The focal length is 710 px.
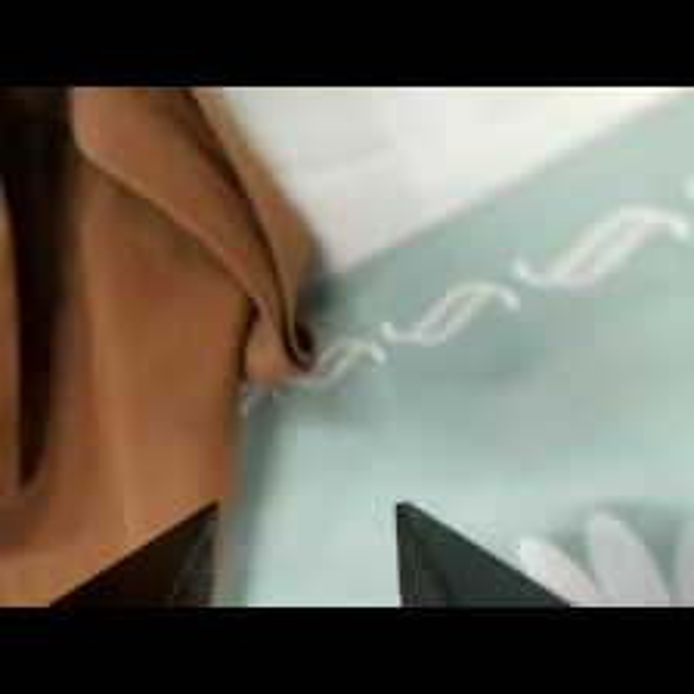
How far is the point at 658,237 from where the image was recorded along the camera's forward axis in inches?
5.51

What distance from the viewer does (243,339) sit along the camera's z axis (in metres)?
0.198

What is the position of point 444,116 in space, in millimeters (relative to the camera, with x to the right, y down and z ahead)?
(30, -57, 150)

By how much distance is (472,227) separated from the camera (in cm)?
15.7

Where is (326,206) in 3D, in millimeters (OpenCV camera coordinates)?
(6, -44, 173)

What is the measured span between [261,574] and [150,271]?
112mm

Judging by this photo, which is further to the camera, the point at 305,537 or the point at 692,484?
the point at 305,537

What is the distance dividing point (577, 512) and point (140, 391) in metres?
0.127

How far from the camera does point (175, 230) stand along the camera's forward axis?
0.192 meters

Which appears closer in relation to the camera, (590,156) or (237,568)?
(590,156)

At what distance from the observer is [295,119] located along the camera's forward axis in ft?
0.551

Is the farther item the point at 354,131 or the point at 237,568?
the point at 237,568

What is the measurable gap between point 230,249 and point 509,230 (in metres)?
0.066

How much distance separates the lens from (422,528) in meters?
0.176

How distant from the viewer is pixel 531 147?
14.4cm

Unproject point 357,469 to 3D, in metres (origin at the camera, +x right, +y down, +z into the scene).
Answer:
(0.016, 0.024, 0.201)

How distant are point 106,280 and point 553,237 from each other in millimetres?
121

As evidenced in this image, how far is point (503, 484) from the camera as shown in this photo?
17.9 cm

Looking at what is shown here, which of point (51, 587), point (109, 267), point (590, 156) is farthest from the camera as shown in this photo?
point (51, 587)

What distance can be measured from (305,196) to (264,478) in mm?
91

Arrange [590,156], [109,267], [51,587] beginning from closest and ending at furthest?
1. [590,156]
2. [109,267]
3. [51,587]

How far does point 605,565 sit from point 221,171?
13.4 cm

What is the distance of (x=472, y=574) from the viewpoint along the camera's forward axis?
0.481 feet
